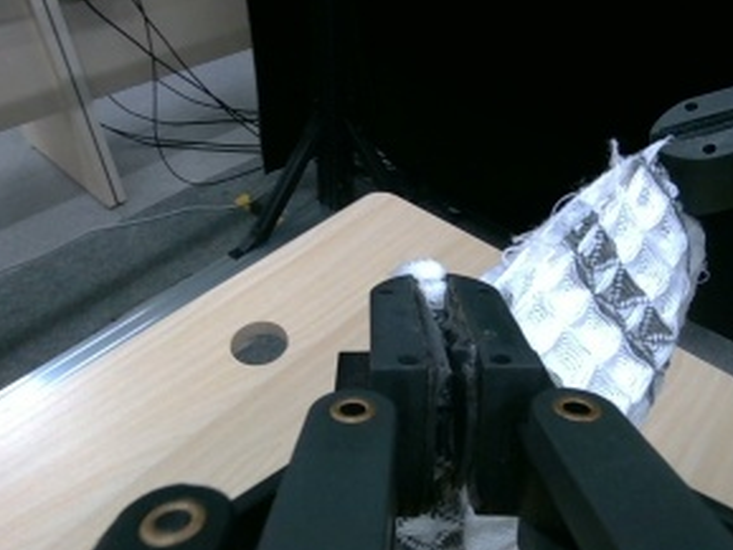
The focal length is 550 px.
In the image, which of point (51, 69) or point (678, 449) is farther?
point (51, 69)

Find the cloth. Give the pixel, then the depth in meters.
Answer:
(609, 282), 0.129 meters

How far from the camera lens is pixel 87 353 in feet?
4.183

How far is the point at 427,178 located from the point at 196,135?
0.973 metres

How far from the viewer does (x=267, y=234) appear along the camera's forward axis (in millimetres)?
1524

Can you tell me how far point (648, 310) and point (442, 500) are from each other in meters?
0.069

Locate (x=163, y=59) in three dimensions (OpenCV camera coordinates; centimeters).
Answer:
(-58.5, -62.4, 161.5)

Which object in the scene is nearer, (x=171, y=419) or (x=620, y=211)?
(x=620, y=211)

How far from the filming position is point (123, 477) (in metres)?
0.390

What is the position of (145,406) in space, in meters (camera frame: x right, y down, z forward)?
(-0.172, 0.103, 0.433)

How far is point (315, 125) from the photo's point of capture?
143.7 centimetres

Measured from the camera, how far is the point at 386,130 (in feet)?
4.896

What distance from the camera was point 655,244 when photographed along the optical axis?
13.3 centimetres

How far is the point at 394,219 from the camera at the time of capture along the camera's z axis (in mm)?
608

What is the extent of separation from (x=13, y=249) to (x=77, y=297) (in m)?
0.305

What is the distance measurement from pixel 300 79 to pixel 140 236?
64.3 cm

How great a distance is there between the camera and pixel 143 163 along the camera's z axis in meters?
1.878

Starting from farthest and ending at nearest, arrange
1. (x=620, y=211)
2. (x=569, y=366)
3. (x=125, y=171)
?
(x=125, y=171), (x=620, y=211), (x=569, y=366)
